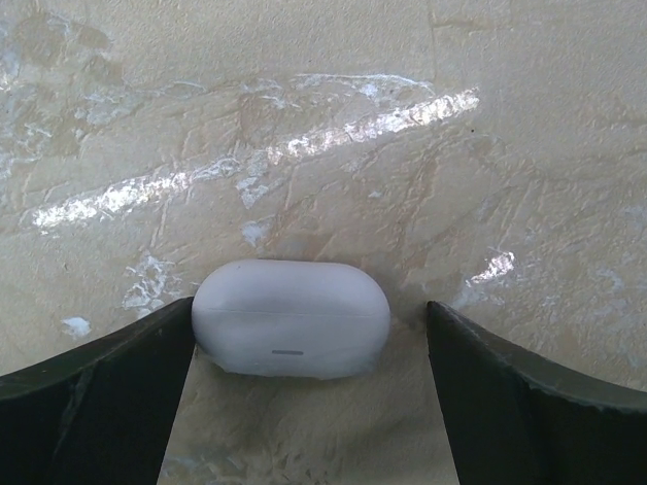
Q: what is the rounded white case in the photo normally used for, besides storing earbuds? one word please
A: charging
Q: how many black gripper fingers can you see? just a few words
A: two black fingers
Q: Is the spot at (354,81) less than 30 cm away from where the picture was taken? Return a boolean.
A: true
Q: As seen in the photo, which lies farther from the camera: the spot at (124,435) or the spot at (215,391)?
A: spot at (215,391)
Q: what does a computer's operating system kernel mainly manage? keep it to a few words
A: hardware and system resources
Q: Depth estimate for the spot at (343,312), please. I need it in centimeters. Number only.
A: 12.9
Q: Okay, the charging case seen at (292,331) versus the spot at (115,447): which one's closer to the camera?
A: spot at (115,447)
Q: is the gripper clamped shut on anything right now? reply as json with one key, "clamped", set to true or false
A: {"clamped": false}
